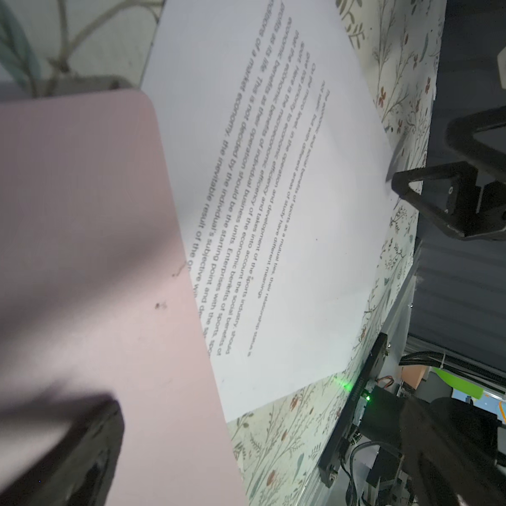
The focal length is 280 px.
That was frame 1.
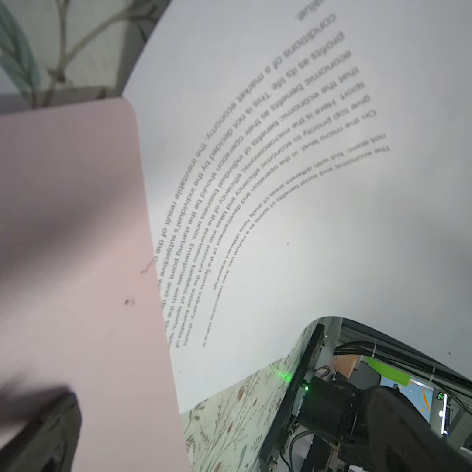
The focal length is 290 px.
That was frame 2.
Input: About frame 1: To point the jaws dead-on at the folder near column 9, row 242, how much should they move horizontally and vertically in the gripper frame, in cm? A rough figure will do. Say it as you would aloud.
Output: six centimetres to the left, then six centimetres up
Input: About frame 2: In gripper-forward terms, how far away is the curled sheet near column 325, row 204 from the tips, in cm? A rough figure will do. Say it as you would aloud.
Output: nine centimetres
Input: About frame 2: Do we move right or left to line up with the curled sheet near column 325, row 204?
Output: right
